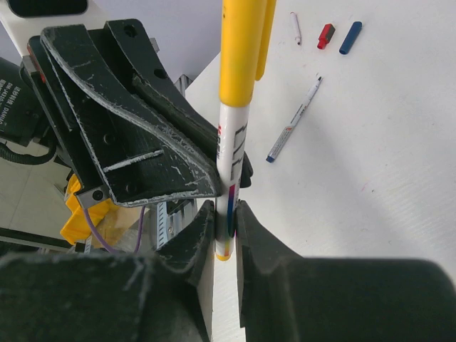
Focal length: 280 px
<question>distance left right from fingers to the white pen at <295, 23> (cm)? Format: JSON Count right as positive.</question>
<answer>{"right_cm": 11.2}</answer>
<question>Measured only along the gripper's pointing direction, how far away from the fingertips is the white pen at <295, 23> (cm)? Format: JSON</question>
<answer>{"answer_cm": 40.6}</answer>
